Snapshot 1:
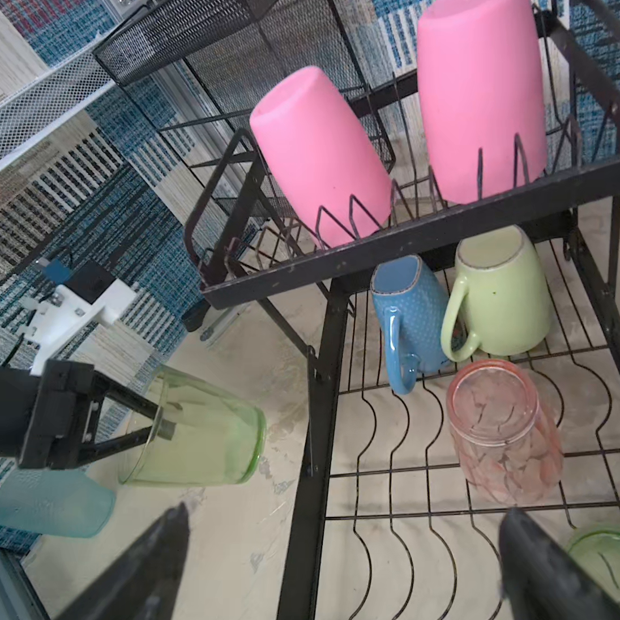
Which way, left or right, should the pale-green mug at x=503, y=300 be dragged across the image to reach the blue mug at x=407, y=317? Left
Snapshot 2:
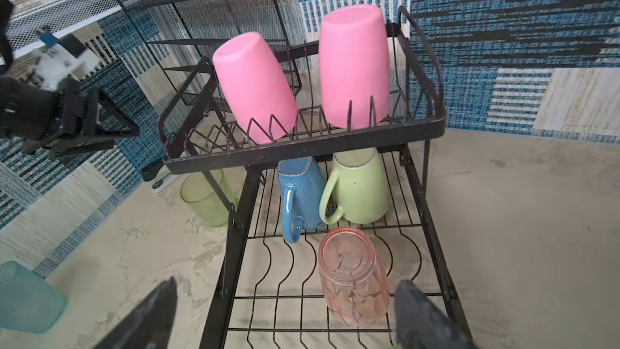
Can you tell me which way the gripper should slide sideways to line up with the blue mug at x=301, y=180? Right
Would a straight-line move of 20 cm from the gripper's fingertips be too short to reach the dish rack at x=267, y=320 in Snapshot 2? Yes
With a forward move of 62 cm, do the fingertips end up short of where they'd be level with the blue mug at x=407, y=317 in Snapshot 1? No
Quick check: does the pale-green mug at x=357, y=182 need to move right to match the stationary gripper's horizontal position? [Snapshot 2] No
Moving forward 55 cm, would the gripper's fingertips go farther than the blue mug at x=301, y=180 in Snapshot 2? Yes
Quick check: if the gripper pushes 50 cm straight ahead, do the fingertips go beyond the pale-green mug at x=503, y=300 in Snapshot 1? Yes
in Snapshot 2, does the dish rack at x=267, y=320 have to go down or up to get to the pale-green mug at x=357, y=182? Up
